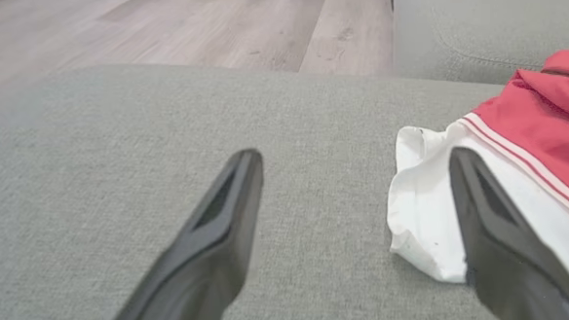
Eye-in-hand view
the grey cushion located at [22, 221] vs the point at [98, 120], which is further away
point at [98, 120]
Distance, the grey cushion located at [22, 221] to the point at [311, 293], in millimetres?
156
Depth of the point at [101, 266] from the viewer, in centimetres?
23.3
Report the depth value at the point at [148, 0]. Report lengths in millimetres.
1851
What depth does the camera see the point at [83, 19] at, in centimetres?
164.1
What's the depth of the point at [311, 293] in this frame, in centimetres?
21.1
